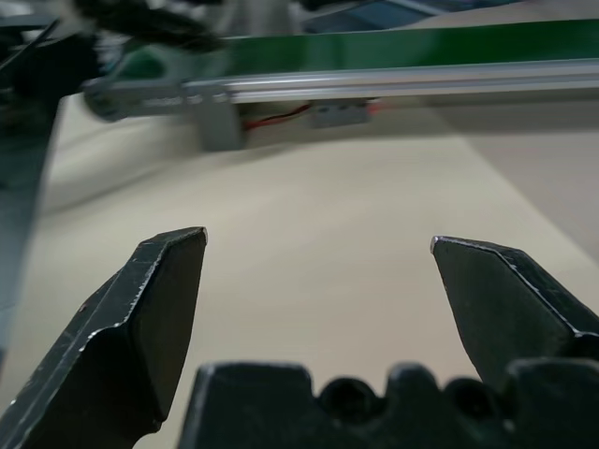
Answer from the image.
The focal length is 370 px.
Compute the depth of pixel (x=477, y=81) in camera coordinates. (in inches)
12.1 in.

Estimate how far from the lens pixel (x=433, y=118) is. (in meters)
0.379 m.

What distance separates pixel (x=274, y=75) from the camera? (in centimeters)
31.4 cm.

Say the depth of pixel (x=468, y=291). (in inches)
3.4 in.

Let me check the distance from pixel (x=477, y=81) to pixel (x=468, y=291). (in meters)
0.282 m.

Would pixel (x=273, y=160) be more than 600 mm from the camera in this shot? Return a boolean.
False

